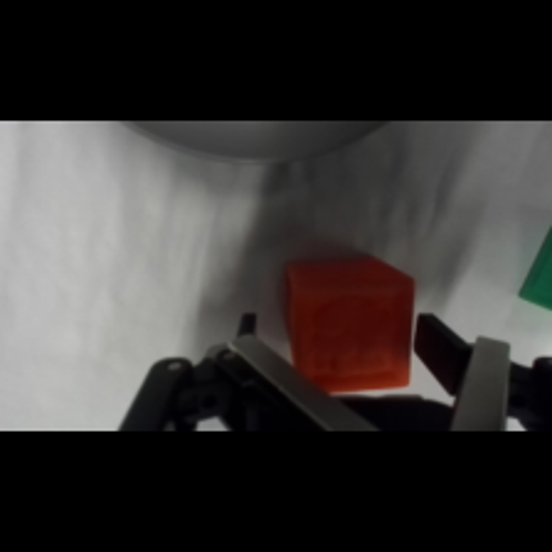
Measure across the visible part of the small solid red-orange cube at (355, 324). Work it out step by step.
True size ≈ 5.6 cm
Opposite edges: (289, 328), (410, 322)
Size in the image = √((410 - 289)² + (328 - 322)²) = 121 px
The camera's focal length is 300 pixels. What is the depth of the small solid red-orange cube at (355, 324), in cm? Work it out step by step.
Depth = focal length · true size / size in the image = 300 · 5.6 / 121 = 13.9 cm
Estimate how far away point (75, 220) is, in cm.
17.1
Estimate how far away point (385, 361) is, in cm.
14.3
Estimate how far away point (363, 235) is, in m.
0.177
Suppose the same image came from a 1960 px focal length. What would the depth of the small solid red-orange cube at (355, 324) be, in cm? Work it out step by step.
Depth = focal length · true size / size in the image = 1960 · 5.6 / 121 = 90.7 cm
